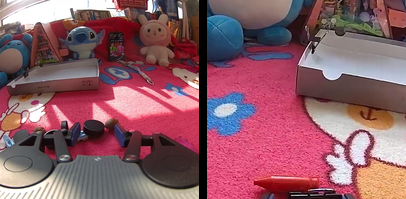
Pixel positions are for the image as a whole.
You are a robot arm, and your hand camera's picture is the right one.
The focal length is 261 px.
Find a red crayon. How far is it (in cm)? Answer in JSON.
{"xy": [286, 183], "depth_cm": 17.2}
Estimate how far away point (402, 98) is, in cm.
26.8
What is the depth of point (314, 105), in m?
0.28
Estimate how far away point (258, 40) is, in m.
0.46
